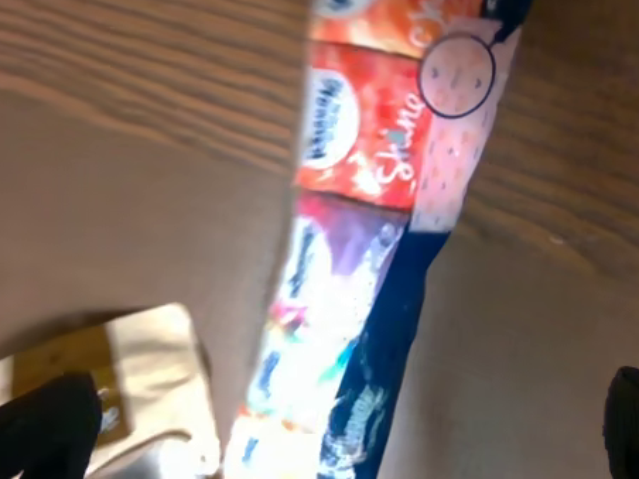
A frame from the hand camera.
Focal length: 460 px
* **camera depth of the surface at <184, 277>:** 255 mm.
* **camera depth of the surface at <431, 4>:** 143 mm.
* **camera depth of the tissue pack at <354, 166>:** 163 mm.
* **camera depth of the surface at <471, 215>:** 222 mm.
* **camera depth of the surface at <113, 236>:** 252 mm.
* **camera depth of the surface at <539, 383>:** 247 mm.
